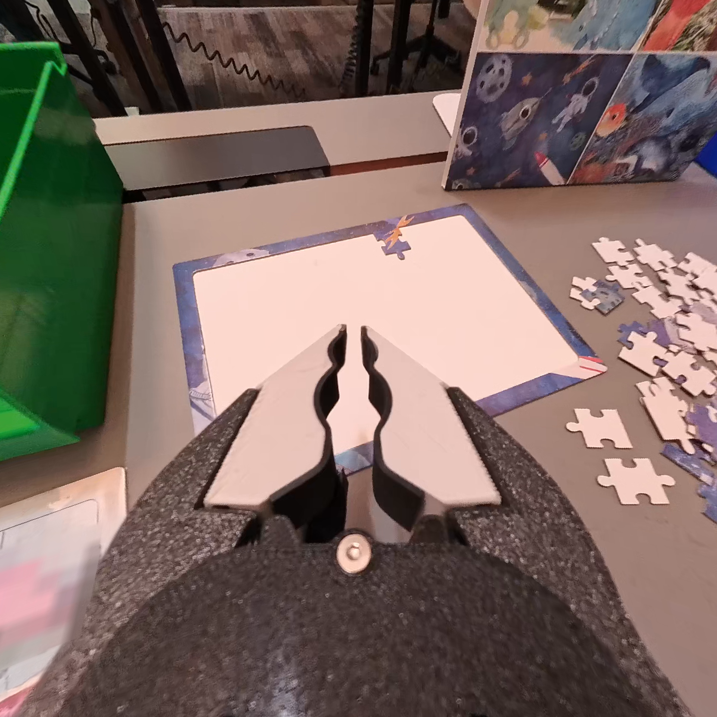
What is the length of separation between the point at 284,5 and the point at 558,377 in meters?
3.944

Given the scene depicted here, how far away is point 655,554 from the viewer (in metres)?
0.176

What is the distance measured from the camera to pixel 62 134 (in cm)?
20.9

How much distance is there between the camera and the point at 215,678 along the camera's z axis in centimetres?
3.9

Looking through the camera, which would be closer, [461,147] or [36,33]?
[461,147]

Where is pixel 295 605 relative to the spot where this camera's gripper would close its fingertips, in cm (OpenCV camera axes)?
(-1.0, 5.2, -10.7)

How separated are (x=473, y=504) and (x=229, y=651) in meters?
0.048

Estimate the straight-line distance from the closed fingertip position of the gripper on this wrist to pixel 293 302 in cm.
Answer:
11.7

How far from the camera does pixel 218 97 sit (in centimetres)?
177.4

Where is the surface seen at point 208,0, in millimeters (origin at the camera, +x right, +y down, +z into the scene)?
(-1201, -2868, 2410)

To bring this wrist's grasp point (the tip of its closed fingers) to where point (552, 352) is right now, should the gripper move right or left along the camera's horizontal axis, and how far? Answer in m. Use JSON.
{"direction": "right", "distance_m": 0.155}

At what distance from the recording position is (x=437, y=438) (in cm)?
7.8

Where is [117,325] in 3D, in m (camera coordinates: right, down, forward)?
(-0.186, -0.026, 0.231)

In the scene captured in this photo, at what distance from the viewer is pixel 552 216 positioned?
0.325 meters

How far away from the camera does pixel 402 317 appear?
25.0 cm

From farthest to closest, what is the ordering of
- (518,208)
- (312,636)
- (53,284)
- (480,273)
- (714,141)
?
(714,141)
(518,208)
(480,273)
(53,284)
(312,636)

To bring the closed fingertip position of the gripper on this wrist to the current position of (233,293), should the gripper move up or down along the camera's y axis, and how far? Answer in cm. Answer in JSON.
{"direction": "up", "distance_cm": 4.0}

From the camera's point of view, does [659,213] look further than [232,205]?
Yes

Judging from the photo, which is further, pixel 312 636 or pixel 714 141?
pixel 714 141

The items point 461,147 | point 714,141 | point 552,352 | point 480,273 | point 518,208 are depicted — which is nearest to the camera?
point 552,352

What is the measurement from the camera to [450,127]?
0.401 metres

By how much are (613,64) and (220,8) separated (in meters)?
3.635

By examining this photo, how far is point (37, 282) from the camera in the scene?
0.157 m

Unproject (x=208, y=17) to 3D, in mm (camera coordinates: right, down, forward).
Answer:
(-1168, -2661, 2349)

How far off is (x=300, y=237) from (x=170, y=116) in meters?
0.278

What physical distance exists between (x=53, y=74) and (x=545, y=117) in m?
0.408

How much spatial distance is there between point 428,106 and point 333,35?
113.06 inches
